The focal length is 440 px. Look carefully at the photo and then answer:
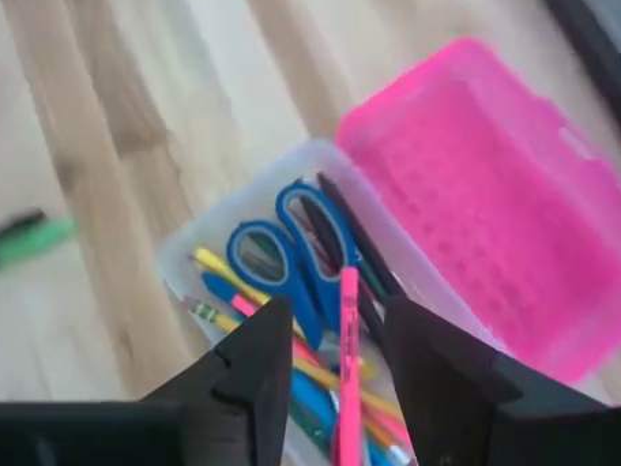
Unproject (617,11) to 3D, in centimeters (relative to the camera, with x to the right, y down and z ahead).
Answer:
(24.1, -17.4, 35.3)

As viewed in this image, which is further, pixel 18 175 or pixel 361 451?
pixel 18 175

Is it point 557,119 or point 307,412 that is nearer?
point 307,412

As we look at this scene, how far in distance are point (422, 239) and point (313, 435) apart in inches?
5.70

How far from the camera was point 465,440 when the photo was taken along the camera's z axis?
2.65 inches

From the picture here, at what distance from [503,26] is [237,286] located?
296mm

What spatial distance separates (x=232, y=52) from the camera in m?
0.334

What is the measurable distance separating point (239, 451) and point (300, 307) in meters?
0.217

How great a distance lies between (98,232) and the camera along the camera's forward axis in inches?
11.53

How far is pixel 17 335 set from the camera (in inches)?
10.72

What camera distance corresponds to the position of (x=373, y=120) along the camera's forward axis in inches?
12.16

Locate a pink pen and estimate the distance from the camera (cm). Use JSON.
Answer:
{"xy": [347, 376], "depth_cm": 25.7}

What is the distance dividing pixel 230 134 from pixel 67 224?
0.417 feet

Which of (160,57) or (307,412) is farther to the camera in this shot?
(160,57)

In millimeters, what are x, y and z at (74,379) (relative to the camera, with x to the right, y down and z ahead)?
(-147, 91, 269)

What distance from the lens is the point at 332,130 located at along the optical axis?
325mm

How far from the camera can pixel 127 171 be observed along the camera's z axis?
305 millimetres

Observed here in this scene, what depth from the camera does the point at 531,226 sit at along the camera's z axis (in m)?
0.314
